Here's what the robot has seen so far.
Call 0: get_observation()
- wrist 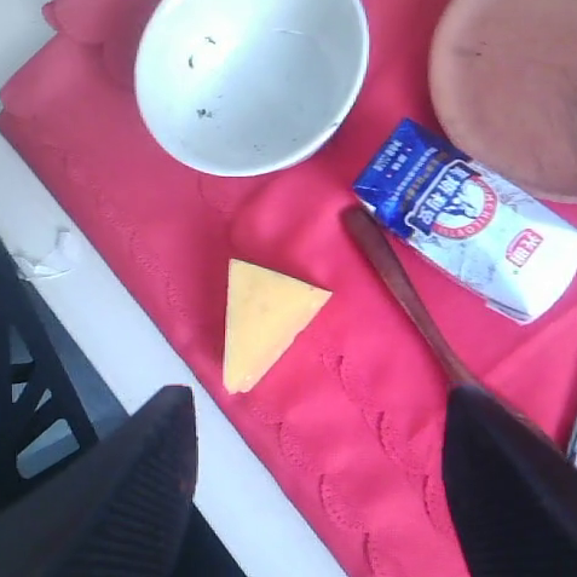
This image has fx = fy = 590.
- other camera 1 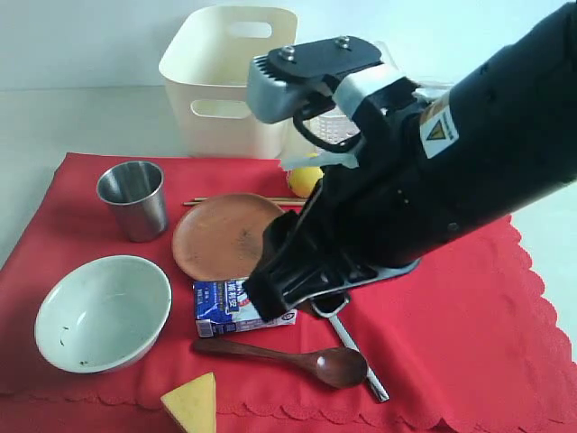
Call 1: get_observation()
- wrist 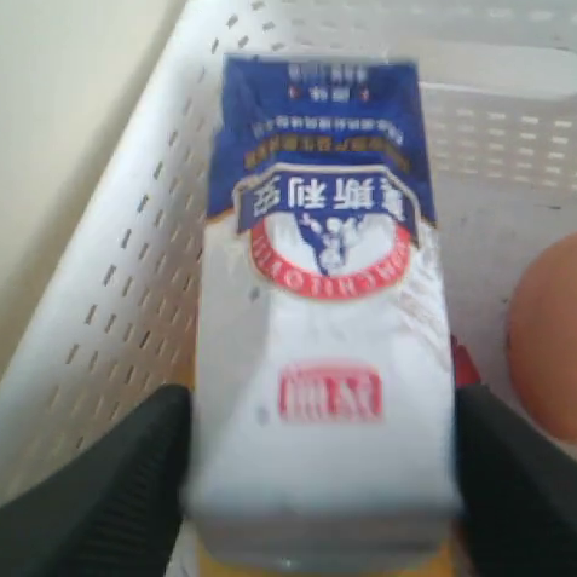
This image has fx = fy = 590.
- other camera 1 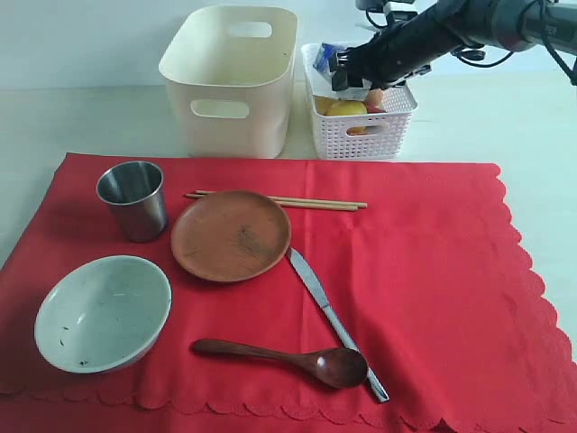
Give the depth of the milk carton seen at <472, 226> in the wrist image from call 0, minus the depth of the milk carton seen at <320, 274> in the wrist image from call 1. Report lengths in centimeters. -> 16.1 centimeters
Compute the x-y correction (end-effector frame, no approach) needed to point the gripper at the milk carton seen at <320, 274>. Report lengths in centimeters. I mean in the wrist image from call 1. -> 0.1 centimeters to the left; 3.5 centimeters up
